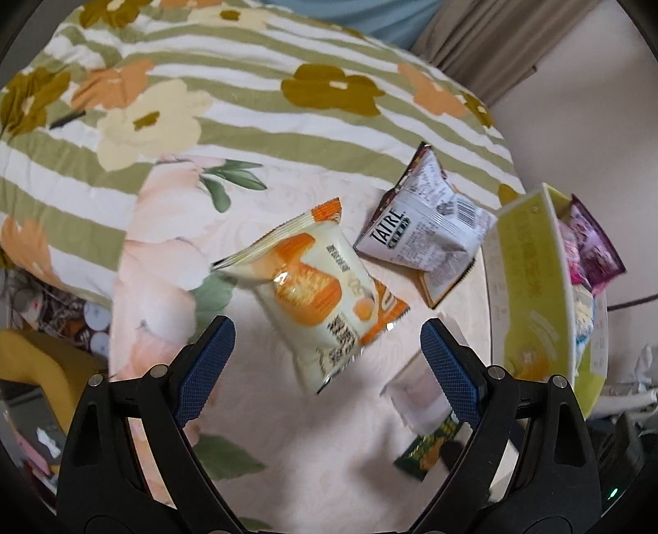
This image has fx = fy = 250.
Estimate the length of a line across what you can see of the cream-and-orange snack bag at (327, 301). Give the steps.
Actual size: about 10.0 cm
Edge pixels: (270, 230), (364, 346)
Apparent size = sqrt((364 - 270)^2 + (346 - 230)^2) = 149 px
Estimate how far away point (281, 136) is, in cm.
46.1
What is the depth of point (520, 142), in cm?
89.9
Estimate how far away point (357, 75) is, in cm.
58.8
